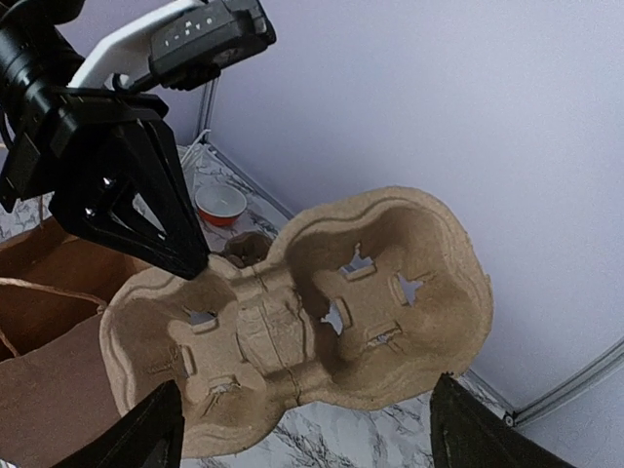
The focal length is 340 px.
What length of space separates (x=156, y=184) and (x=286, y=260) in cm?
7.2

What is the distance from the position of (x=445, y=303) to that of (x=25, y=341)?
1.342 feet

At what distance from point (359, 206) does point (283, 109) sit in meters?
0.698

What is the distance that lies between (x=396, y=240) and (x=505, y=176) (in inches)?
17.86

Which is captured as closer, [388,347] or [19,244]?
[388,347]

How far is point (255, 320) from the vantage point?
0.150 metres

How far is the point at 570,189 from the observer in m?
0.436

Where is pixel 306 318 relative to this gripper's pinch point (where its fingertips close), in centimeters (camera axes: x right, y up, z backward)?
(0.0, 1.1, -6.0)

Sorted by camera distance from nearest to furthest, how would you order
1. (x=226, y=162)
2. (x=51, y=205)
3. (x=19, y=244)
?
(x=51, y=205)
(x=19, y=244)
(x=226, y=162)

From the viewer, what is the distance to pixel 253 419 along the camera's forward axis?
146mm

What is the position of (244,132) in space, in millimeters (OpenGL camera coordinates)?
(-170, 280, -915)

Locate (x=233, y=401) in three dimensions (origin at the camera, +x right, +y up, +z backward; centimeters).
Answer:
(-4.0, -9.6, -17.1)

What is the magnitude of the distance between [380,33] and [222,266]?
605 mm

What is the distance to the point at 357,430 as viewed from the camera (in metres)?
0.490

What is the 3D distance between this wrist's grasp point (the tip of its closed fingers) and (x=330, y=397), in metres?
0.054

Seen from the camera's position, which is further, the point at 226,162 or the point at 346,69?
the point at 226,162

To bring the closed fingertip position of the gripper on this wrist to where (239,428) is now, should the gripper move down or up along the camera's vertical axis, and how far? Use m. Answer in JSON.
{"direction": "down", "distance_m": 0.046}

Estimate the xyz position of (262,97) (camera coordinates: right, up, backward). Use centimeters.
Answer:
(-10.8, 34.9, -82.6)

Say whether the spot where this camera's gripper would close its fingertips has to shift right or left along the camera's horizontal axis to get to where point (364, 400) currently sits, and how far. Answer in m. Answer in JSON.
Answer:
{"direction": "right", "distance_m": 0.026}

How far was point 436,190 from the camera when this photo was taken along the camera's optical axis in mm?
612

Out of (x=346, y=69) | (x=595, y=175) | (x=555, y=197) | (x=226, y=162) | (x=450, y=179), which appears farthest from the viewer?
(x=226, y=162)

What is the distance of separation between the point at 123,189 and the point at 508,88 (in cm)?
57.2

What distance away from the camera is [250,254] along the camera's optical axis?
69.7 centimetres

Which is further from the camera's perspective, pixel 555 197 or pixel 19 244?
pixel 555 197

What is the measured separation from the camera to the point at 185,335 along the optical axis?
197 mm

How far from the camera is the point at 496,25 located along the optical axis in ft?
1.399

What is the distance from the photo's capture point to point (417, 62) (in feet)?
1.793
